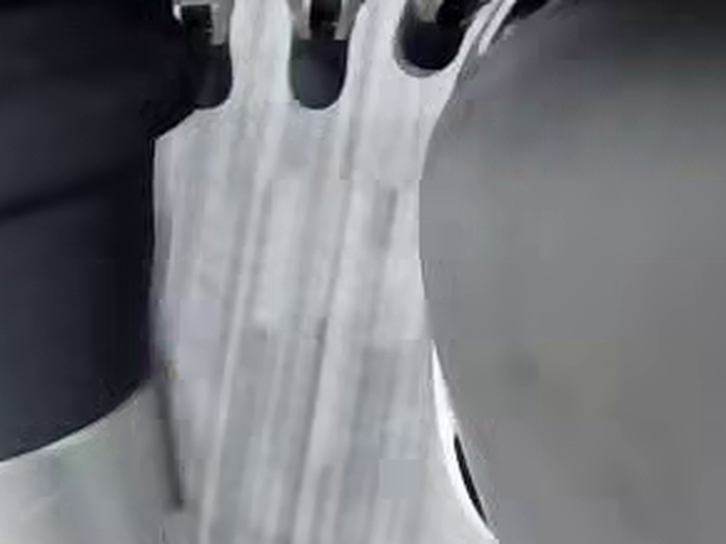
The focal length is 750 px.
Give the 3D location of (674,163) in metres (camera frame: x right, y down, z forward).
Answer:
(0.028, -0.010, 0.079)

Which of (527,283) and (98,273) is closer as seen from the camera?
(98,273)

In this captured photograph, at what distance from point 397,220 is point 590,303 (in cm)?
51.5

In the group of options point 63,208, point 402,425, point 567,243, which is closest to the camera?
point 63,208

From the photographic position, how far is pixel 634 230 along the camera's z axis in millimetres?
84

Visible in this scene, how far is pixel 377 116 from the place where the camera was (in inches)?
24.29

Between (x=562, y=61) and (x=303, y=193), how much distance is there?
0.522 meters

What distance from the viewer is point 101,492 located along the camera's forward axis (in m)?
0.058

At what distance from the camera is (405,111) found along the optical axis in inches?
24.14

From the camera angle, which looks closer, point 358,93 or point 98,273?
point 98,273

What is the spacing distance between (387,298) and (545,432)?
1.641 ft

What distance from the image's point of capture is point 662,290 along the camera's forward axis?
0.080m

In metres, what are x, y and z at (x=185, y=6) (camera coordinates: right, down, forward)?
(-0.031, -0.048, 0.130)

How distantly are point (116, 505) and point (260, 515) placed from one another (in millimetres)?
604

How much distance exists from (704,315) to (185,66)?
49 mm

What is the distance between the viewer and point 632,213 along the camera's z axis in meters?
0.085

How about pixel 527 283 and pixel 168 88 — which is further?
pixel 527 283

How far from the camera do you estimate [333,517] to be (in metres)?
0.621

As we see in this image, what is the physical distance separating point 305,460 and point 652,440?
1.835 ft

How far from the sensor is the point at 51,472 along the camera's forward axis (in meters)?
0.054

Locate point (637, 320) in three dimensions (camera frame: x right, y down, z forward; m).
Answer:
(0.028, 0.005, 0.088)

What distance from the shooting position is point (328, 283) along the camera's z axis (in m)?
0.623

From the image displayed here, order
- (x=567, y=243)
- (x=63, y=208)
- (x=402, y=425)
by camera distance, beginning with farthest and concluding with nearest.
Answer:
(x=402, y=425) → (x=567, y=243) → (x=63, y=208)
